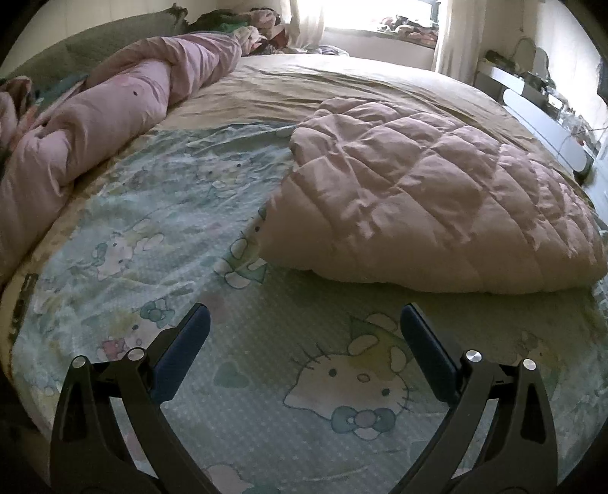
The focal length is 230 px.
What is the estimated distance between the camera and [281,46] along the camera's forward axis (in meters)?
1.51

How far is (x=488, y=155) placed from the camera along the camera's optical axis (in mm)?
205

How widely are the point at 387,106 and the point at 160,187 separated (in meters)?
0.38

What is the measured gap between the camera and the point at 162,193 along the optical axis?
0.32m

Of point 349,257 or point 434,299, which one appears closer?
point 349,257

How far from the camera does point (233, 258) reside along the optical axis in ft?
0.77

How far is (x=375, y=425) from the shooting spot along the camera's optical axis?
0.440 ft

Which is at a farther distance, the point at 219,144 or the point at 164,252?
the point at 219,144

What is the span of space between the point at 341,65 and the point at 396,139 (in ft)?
3.31

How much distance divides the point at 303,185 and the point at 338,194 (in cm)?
2.9

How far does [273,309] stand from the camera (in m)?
0.20

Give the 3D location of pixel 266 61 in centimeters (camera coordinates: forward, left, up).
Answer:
(99.9, 20.4, 99.6)

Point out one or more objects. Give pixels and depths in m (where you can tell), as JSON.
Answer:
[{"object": "folded pink quilted comforter", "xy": [426, 197], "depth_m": 0.177}, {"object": "rolled pink duvet", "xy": [114, 114]}]

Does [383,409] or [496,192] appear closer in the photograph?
[383,409]

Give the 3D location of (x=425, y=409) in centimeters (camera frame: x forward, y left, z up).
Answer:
(13.7, -10.1, -13.8)

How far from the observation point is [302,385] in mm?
160

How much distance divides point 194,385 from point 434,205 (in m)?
0.25

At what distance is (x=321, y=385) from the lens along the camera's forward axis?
16.0cm
